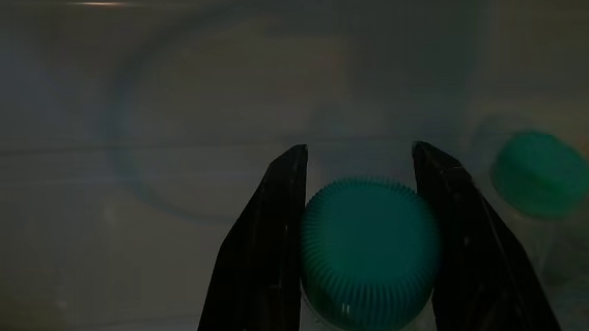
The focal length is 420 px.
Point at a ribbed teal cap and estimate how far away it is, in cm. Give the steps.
Location: (369, 231)
Endpoints: (302, 256), (440, 256)
Size in the image = 440 - 302 = 138 px
Physical size ≈ 2.5 cm
Distance = focal length * physical size / size in the image = 420 * 2.5 / 138 = 7.6 cm
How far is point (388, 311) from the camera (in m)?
0.07
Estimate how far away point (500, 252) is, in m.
0.07
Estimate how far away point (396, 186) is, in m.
0.09
